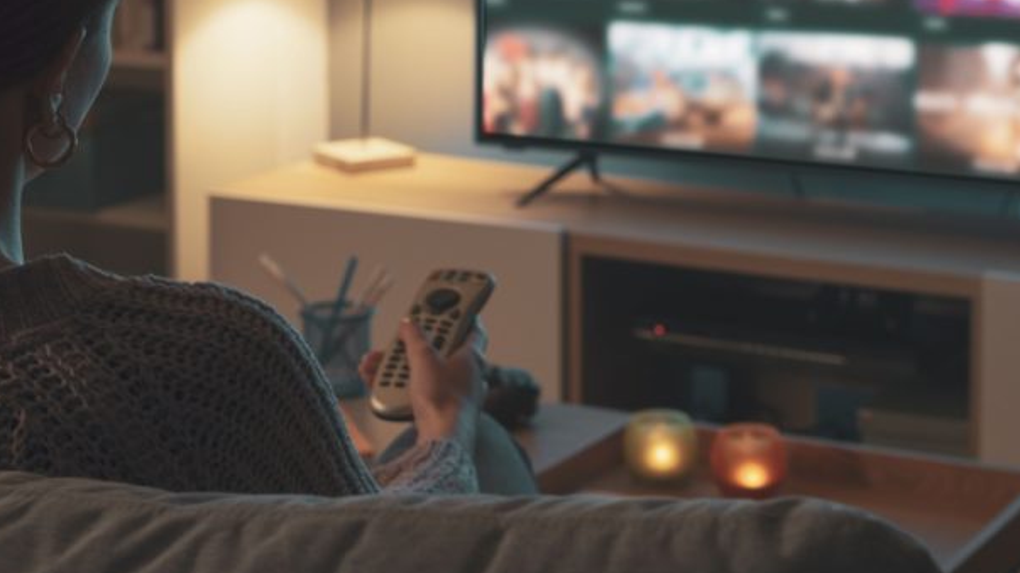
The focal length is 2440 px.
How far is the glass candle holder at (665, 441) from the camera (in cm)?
290.6
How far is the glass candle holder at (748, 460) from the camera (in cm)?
283.0
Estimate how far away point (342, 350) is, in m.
3.04
